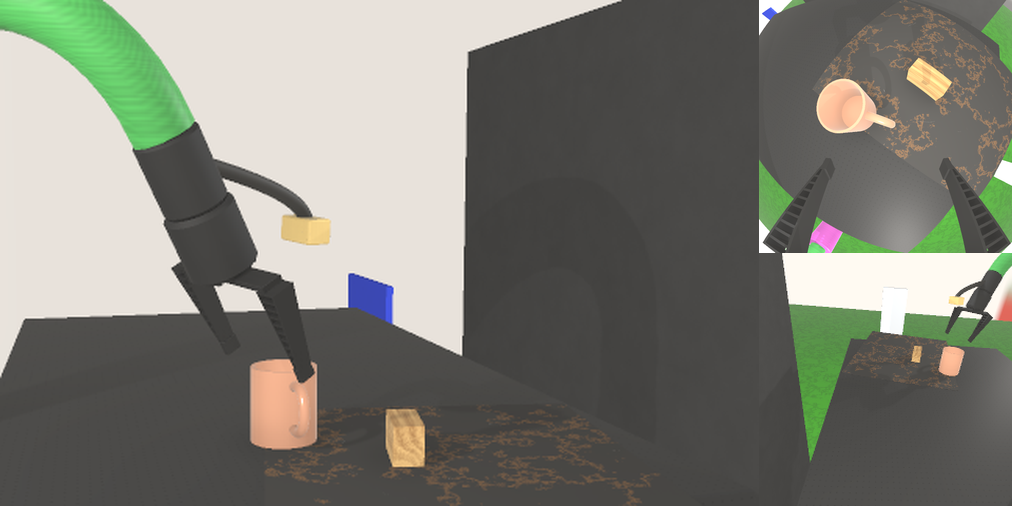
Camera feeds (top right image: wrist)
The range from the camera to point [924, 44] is 19.8cm.
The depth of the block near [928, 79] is 16.1cm.
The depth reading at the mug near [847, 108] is 20.6cm.
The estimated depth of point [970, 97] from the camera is 19.0cm.
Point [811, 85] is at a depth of 21.9cm.
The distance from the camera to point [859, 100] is 20.4cm.
